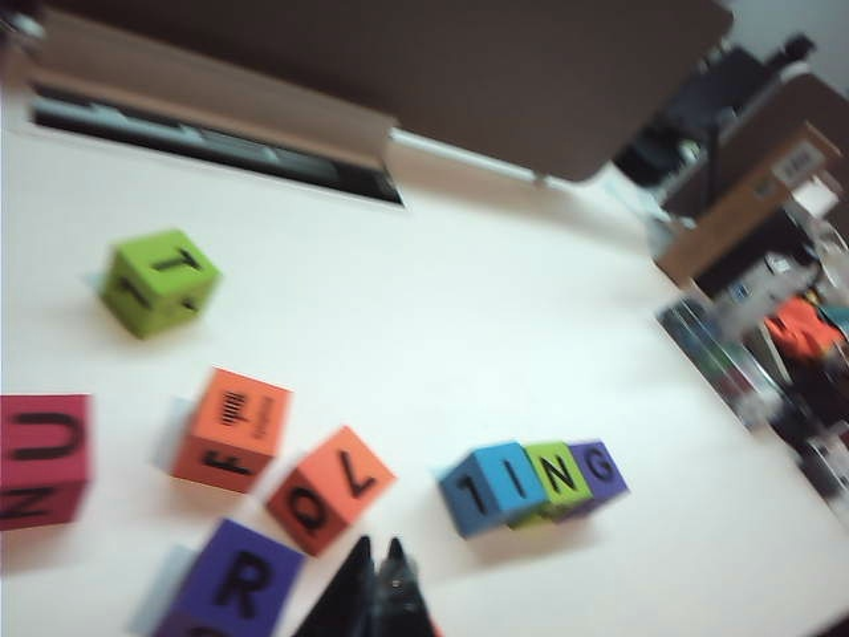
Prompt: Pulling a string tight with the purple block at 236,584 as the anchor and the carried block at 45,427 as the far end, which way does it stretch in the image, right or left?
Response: Left

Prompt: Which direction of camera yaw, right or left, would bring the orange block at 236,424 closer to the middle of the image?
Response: Left

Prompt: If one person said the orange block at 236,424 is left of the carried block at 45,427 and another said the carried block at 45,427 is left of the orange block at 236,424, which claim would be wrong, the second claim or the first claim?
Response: The first claim

